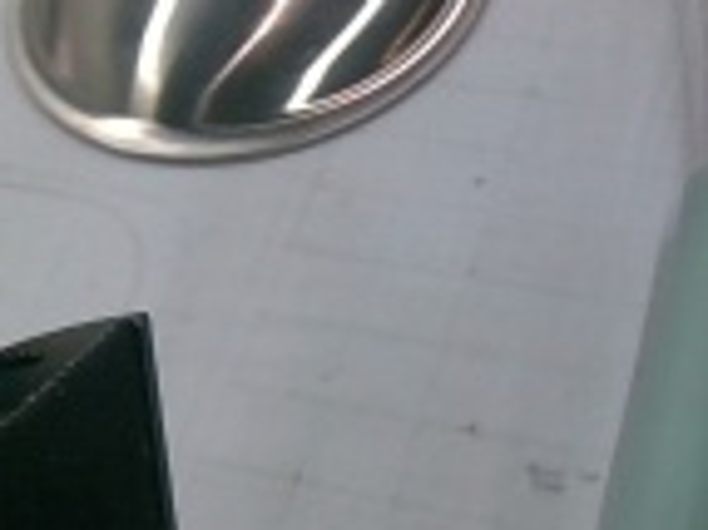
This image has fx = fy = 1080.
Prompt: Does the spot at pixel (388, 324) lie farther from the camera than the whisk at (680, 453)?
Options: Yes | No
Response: Yes

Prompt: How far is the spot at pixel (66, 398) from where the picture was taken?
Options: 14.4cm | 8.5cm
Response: 8.5cm

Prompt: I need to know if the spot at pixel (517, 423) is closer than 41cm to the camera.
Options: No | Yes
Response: Yes

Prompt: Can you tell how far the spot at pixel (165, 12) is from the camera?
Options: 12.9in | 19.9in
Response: 12.9in

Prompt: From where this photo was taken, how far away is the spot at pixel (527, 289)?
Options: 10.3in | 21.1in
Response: 10.3in

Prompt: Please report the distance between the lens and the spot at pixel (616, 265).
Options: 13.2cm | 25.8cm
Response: 25.8cm

